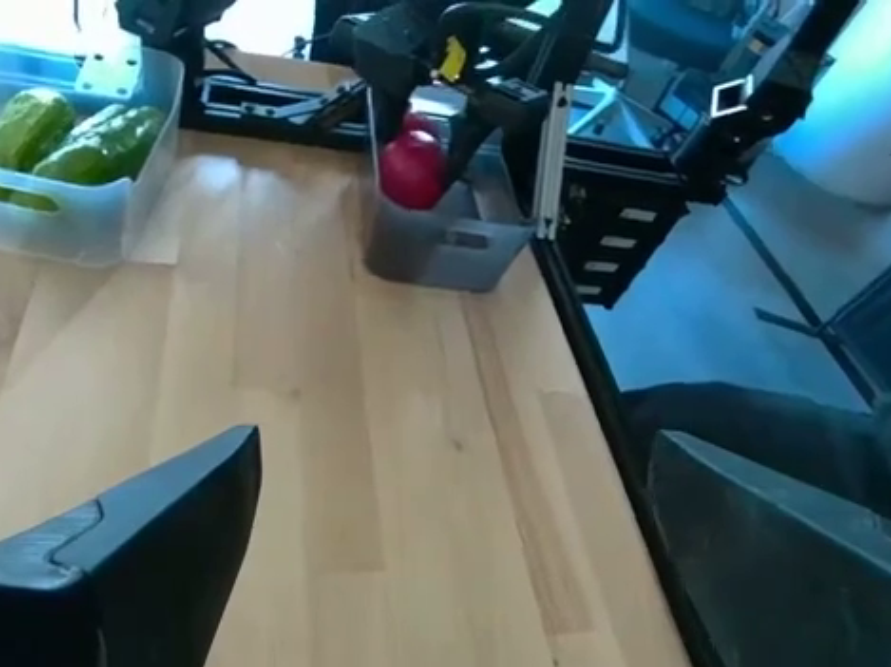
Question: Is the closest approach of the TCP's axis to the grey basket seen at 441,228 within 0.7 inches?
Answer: No.

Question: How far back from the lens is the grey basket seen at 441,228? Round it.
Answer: The grey basket seen at 441,228 sits about 19 inches away.

